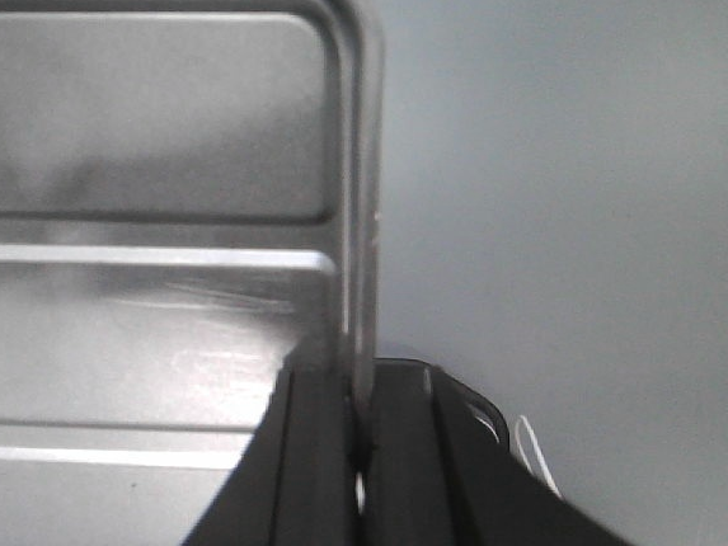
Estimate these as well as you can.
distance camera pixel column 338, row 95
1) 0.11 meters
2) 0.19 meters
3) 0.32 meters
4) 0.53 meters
1) 0.11 meters
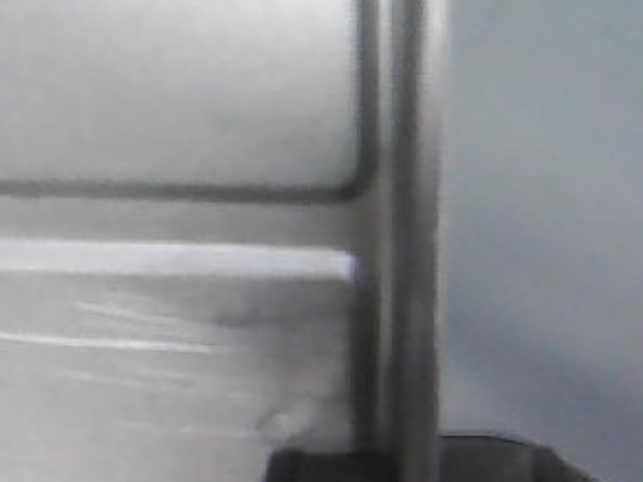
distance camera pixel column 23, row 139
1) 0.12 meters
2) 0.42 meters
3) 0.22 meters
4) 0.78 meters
1) 0.12 meters
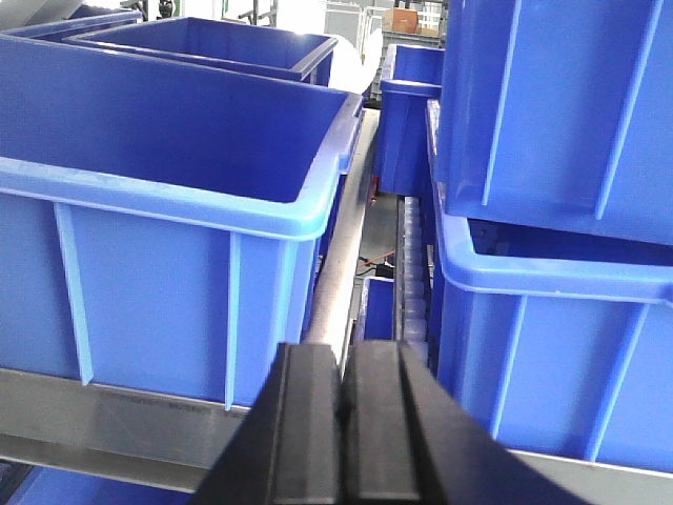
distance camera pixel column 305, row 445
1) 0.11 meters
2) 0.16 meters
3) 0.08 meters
3) 0.08 meters
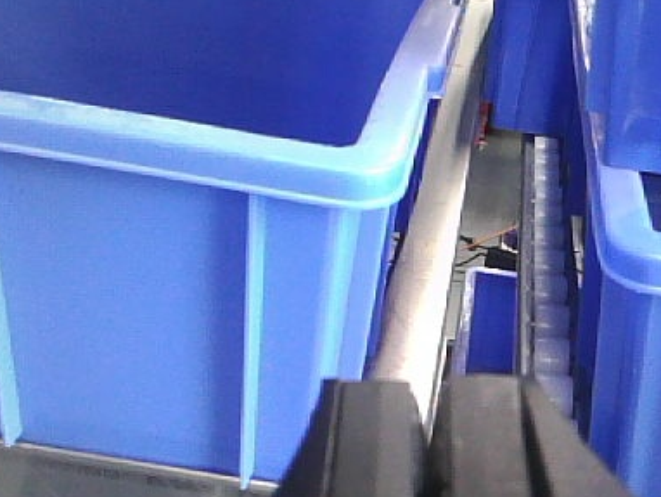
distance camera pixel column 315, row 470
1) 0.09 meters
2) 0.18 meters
1) 0.09 meters
